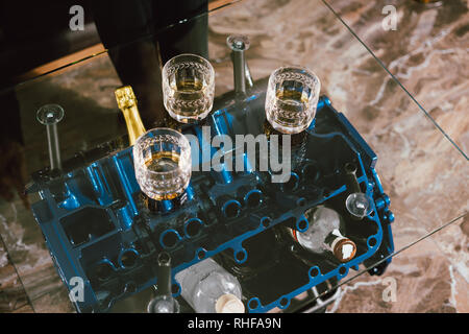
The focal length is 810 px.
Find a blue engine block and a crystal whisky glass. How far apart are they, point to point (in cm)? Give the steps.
Blue engine block: pixel (211, 215), depth ≈ 127.5 cm
Crystal whisky glass: pixel (163, 163), depth ≈ 126.6 cm
Offset in the image plane ≈ 11.0 cm
Depth offset = 127.5 − 126.6 = 0.9 cm
Straight-line distance = √(offset in the image plane² + depth offset²) = √(11.0² + 0.9²) = 11.0 cm
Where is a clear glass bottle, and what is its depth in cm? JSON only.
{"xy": [211, 288], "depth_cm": 122.7}
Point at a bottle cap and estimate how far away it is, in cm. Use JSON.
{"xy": [228, 304], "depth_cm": 118.1}
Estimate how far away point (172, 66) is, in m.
1.320
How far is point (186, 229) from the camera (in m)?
1.259
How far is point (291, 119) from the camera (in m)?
1.318
